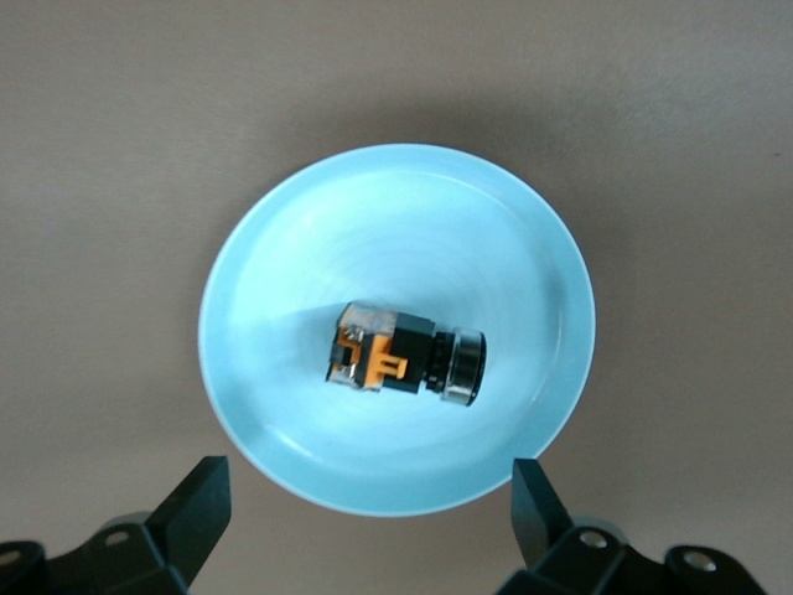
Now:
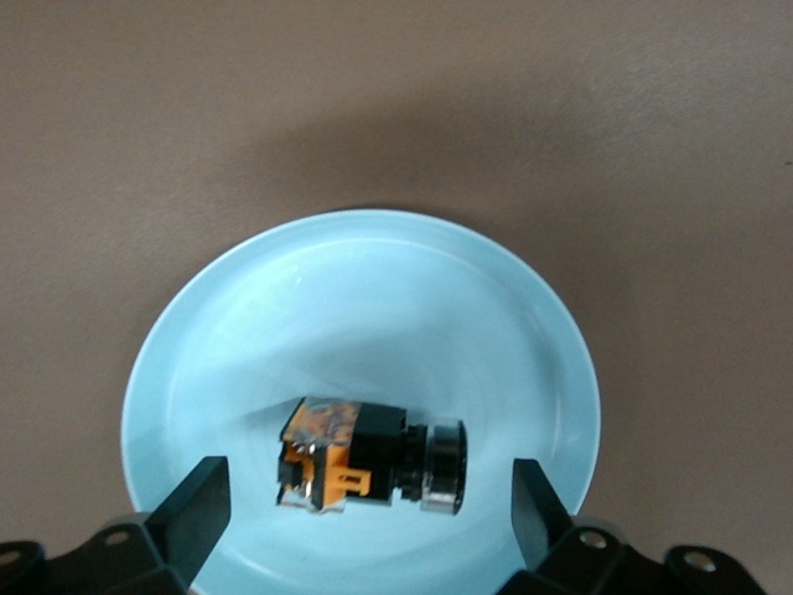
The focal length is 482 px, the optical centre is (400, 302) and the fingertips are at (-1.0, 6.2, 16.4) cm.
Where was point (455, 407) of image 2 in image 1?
[474, 325]
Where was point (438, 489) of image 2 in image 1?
[458, 383]
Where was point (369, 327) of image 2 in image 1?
[410, 249]
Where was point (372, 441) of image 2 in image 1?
[410, 337]
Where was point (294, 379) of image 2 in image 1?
[343, 287]
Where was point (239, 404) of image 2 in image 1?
[297, 301]
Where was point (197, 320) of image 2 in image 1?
[267, 229]
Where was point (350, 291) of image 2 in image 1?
[396, 216]
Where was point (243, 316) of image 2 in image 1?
[304, 230]
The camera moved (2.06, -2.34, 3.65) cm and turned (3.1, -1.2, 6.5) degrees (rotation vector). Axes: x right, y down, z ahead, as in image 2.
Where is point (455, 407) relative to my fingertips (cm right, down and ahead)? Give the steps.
Match in image 1: (474, 325)
Lens distortion: small
Without the rotation = (474, 325) rotated by (-3.1, 1.2, -6.5) degrees = (488, 342)
Parallax in y = 342 - 407 = -65 px
Pixels from centre = 342 - 302 = 40 px
Depth = (focal length * move down - pixels from centre * move ahead) / parallax = (482 * (-2.34) - 40 * 3.65) / (-65) = (-1127.88 - 146) / (-65) = -1273.88 / (-65) = 19.6 cm
Right of the camera = (x - centre x) * depth / focal length = (455 - 400) * 19.6 / 482 = 2.2 cm
Down from the camera = (y - centre y) * depth / focal length = (407 - 302) * 19.6 / 482 = 4.3 cm
Offset = (right, down, depth) - fingertips = (2.2, 4.3, 19.6) - (-1.0, 6.2, 16.4) = (3.2, -1.9, 3.2) cm
Between the fingers? no
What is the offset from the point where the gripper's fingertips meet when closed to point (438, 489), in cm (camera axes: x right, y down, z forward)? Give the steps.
Match in image 1: (458, 383)
Lens distortion: small
Without the rotation = (458, 383) rotated by (-3.1, 1.2, -6.5) degrees = (479, 403)
Parallax in y = 403 - 489 = -86 px
Pixels from centre = 403 - 302 = 101 px
Depth = (focal length * move down - pixels from centre * move ahead) / parallax = (482 * (-2.34) - 101 * 3.65) / (-86) = (-1127.88 - 368.65) / (-86) = -1496.53 / (-86) = 17.4 cm
Right of the camera = (x - centre x) * depth / focal length = (438 - 400) * 17.4 / 482 = 1.4 cm
Down from the camera = (y - centre y) * depth / focal length = (489 - 302) * 17.4 / 482 = 6.8 cm
Offset = (right, down, depth) - fingertips = (1.4, 6.8, 17.4) - (-1.0, 6.2, 16.4) = (2.4, 0.6, 1.0) cm
Between the fingers? maybe
